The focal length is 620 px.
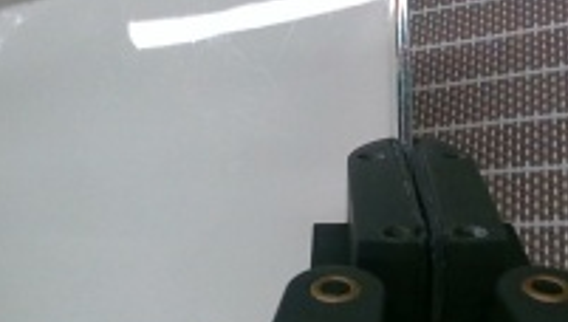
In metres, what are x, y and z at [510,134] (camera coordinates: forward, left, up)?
(0.134, -0.051, 0.006)

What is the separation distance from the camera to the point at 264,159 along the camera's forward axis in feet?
0.489

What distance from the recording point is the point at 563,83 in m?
0.133

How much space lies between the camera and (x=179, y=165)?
16.2 centimetres

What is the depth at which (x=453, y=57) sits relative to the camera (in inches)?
5.99

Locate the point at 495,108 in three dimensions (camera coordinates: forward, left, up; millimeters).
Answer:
(139, -50, 12)

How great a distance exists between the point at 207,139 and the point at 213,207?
0.064 feet

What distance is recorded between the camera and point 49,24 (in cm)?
19.6

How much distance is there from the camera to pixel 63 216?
6.84 inches

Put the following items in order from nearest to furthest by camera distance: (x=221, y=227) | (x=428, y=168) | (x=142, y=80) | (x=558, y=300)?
(x=558, y=300) → (x=428, y=168) → (x=221, y=227) → (x=142, y=80)

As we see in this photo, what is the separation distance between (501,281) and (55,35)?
0.164 metres

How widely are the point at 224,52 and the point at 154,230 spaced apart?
0.050 m

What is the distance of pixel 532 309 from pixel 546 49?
0.093m

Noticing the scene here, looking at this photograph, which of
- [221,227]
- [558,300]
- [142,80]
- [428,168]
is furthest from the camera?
[142,80]

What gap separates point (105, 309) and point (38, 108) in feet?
0.216

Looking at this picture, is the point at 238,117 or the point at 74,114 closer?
the point at 238,117

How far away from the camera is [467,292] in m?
0.073

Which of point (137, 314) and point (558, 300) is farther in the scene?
point (137, 314)

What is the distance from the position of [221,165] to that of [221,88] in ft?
0.073

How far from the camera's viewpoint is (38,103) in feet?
0.617

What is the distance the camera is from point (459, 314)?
7.4 centimetres

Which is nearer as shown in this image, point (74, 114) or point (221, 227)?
point (221, 227)

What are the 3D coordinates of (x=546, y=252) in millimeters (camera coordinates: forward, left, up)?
(118, -53, -18)
